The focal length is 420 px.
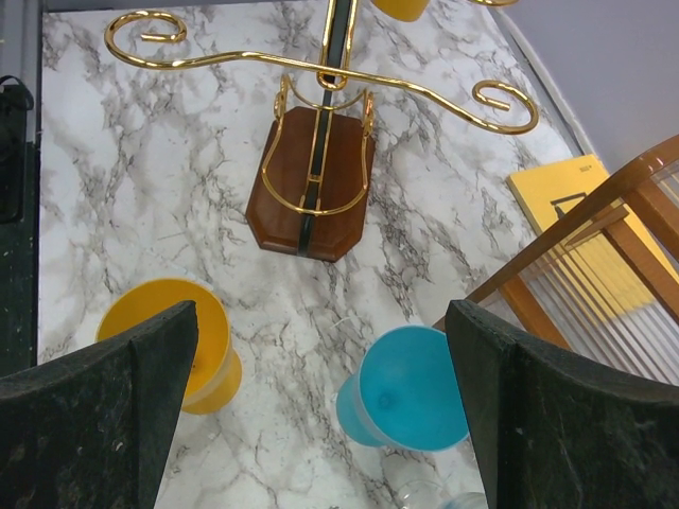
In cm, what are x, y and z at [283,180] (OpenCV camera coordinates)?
(-7.0, -9.2, 51.0)

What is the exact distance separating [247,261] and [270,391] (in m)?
0.145

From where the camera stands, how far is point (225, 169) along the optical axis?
520mm

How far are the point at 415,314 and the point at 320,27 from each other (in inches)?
18.79

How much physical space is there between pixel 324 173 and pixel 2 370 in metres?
0.391

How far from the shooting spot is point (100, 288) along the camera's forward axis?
17.29 inches

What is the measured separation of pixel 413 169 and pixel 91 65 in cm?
46.0

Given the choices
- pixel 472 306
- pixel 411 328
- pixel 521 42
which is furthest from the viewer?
pixel 521 42

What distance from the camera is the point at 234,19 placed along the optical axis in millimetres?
635

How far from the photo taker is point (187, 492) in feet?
1.225

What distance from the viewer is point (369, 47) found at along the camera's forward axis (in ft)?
2.125

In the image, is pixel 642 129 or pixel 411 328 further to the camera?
pixel 642 129

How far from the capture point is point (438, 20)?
2.288 feet

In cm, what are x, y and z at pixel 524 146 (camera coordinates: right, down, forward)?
(26.6, -15.9, 60.3)

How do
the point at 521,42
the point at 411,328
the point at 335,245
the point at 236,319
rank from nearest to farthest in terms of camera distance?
the point at 411,328 < the point at 236,319 < the point at 335,245 < the point at 521,42

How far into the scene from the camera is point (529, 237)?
1.764ft

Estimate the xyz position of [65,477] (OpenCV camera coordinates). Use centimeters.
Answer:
(-5.1, 4.0, 7.6)

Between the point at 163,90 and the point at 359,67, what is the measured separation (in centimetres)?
28.1

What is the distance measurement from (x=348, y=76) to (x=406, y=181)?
0.318 meters

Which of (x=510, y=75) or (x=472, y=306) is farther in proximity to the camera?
(x=510, y=75)

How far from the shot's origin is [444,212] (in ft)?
1.760

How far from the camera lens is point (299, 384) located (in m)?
0.426

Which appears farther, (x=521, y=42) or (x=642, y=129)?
(x=521, y=42)
